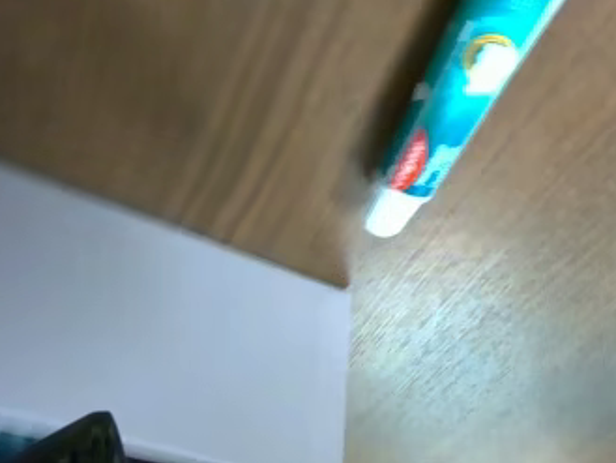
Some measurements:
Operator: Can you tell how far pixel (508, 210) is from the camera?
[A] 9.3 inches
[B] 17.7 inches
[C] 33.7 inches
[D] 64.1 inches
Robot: A
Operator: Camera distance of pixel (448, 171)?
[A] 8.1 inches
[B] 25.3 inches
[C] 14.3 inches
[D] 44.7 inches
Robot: A
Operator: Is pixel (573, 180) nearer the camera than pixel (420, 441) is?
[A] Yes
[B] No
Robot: A
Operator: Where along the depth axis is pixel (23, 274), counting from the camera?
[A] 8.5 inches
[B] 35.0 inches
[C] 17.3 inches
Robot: A
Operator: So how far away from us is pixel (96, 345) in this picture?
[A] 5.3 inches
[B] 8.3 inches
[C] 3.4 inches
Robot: B
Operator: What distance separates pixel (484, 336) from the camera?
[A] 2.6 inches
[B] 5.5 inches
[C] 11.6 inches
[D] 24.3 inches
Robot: C
